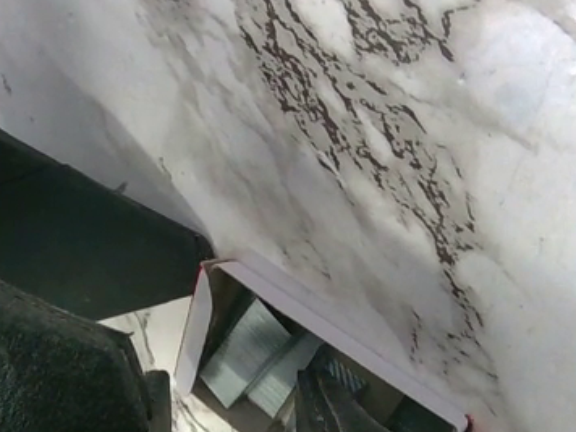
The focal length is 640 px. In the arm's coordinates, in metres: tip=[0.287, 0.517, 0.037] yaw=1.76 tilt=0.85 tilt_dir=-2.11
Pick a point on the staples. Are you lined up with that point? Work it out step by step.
Staples: pixel (248, 350)
Going straight down, the gripper lands at: (267, 360)
Gap right in the image ≈ -0.006 m
Gap up in the image ≈ 0.001 m
Image right, in the arm's axes = (cos(yaw), sin(yaw)) = (cos(1.76), sin(1.76)) = (-0.188, 0.982)
Image up, in the arm's axes = (-sin(yaw), cos(yaw)) = (-0.982, -0.188)
Move = gap right × image right + gap up × image up = -0.006 × (-0.188, 0.982) + 0.001 × (-0.982, -0.188) = (0.000, -0.006) m
Goal = tip + move = (0.287, 0.517) + (0.000, -0.006) = (0.287, 0.511) m
Distance to move = √(0.000² + (-0.006)²) = 0.006 m
Lined up (within 0.02 m)? 0.006 < 0.02, so yes
